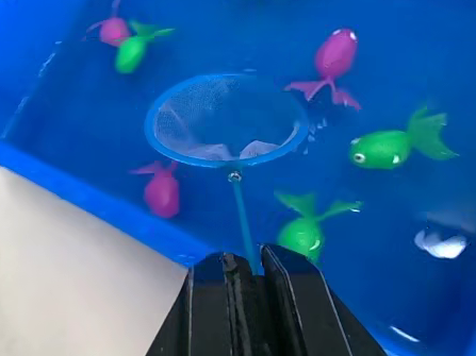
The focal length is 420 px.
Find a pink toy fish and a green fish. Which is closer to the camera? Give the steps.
Pink toy fish: at (162, 191), depth ≈ 20.2 cm
Green fish: at (382, 149), depth ≈ 16.9 cm
Depths: 16.9 < 20.2
Closer: green fish
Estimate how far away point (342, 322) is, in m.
0.064
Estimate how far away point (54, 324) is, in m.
0.234
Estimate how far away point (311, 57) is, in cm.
20.2
